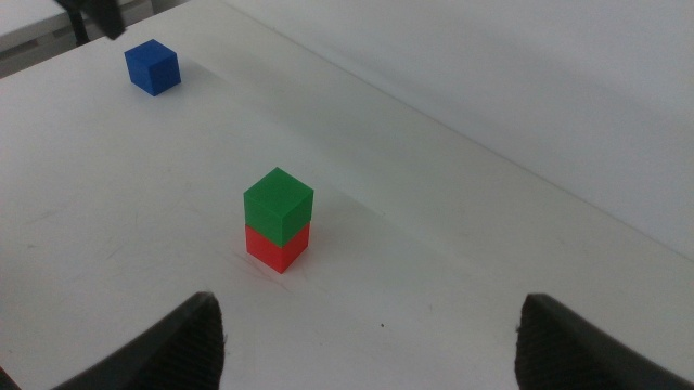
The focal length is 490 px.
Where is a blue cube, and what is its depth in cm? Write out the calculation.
Position in the image: (152, 66)
Endpoints: (130, 77), (177, 57)
Span in pixels = √((177 - 130)² + (77 - 57)²) = 51 px
Physical span ≈ 7.5 cm
Distance from the camera = focal length × physical span / span in pixels = 490 × 7.5 / 51 = 72.1 cm
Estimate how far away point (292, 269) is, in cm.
54.6
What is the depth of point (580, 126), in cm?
63.1
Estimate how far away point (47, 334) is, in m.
0.470
